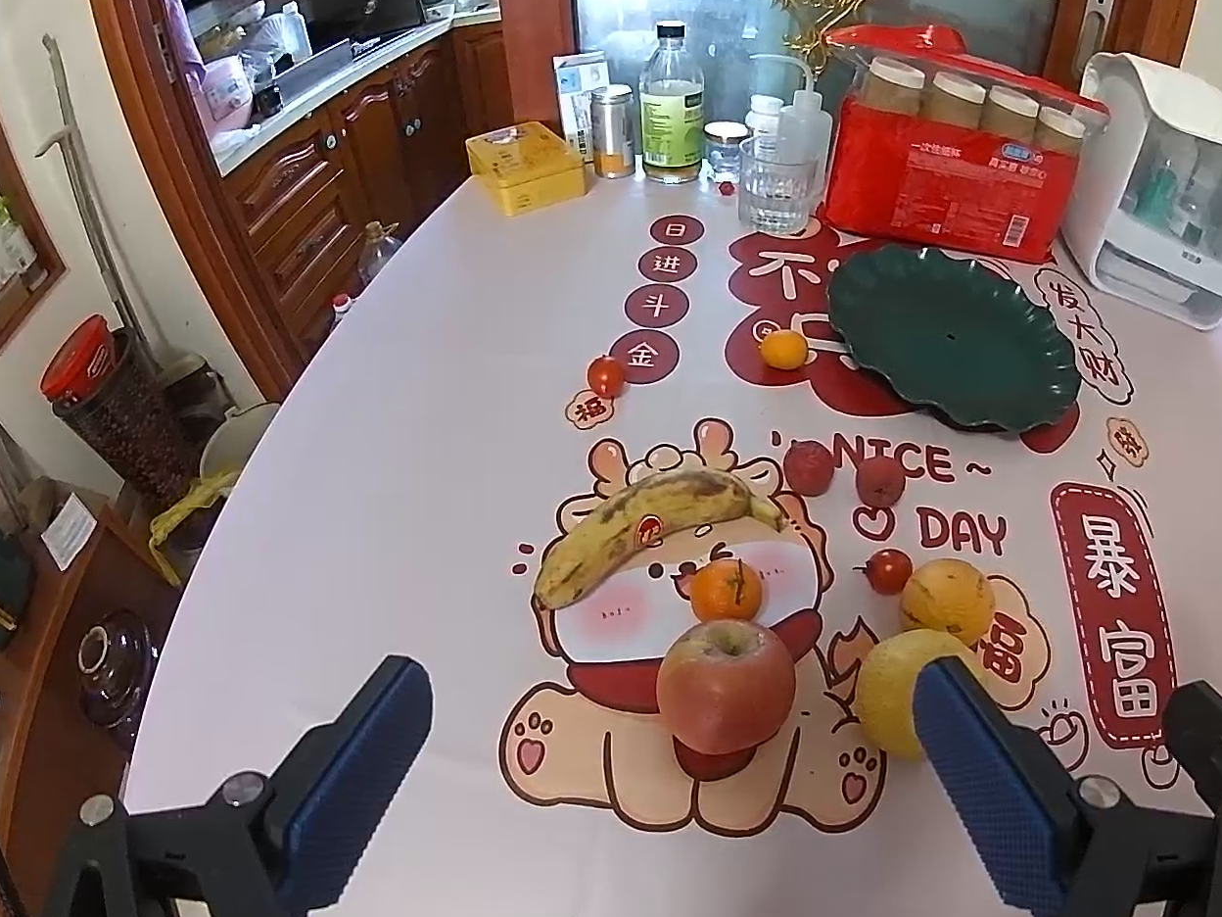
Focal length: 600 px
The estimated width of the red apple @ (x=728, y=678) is 2.6in.
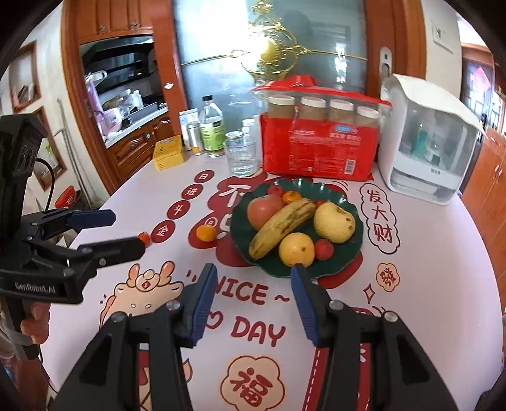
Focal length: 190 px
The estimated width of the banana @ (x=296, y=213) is 1.4in.
